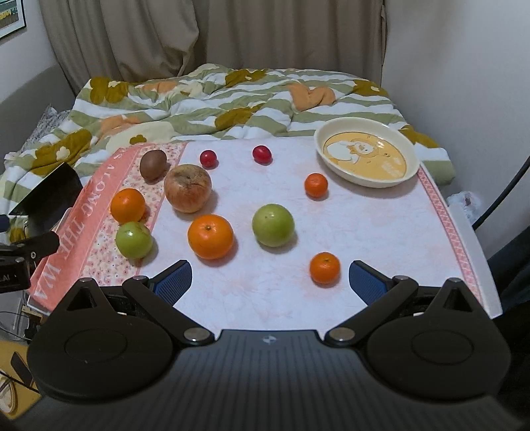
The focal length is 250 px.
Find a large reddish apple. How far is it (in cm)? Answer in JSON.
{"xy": [186, 184], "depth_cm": 32.5}
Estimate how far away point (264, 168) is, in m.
0.43
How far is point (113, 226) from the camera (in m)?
0.35
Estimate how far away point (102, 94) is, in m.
0.94
